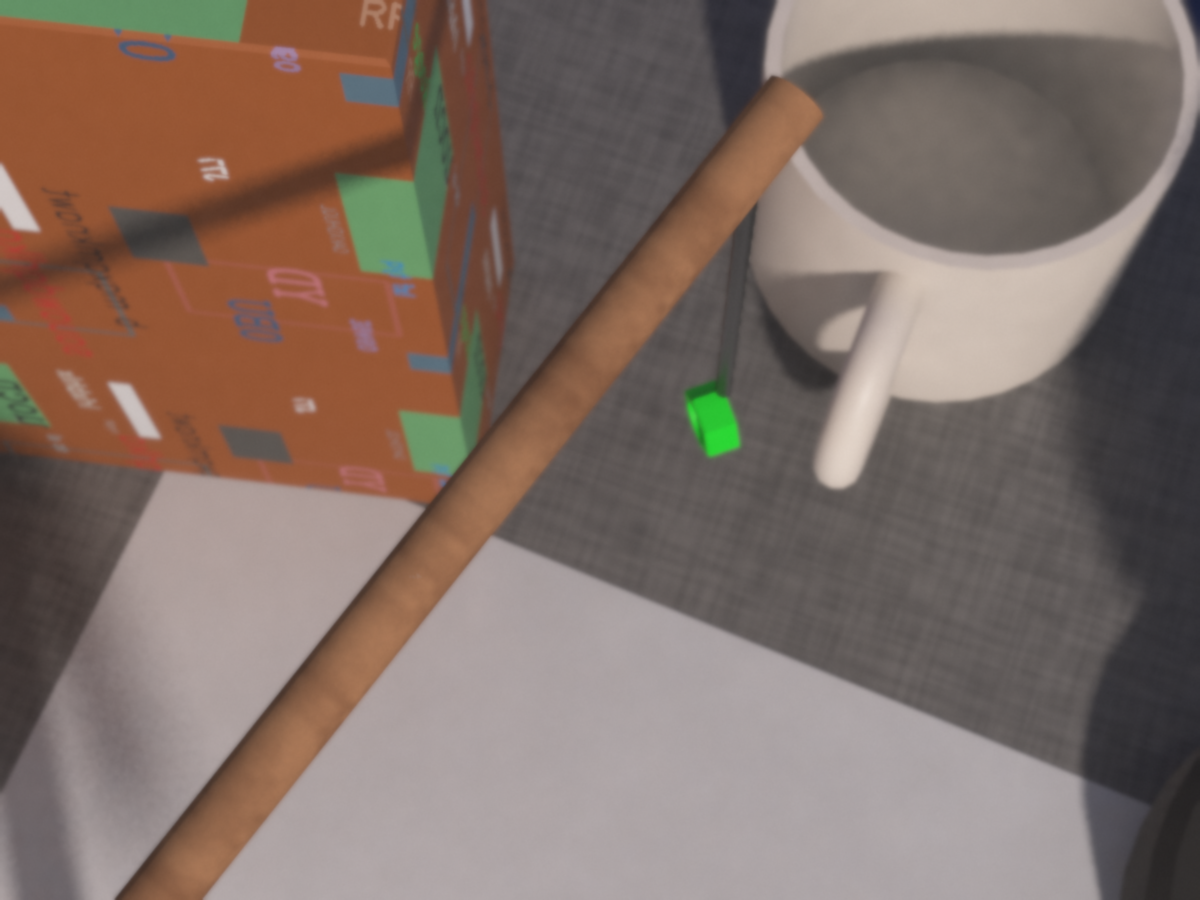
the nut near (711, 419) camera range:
35.7cm.
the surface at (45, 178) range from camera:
36.8cm.
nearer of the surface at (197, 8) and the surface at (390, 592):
The surface at (390, 592).
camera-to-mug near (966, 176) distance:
53.4cm.
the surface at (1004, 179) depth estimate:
53.3cm.
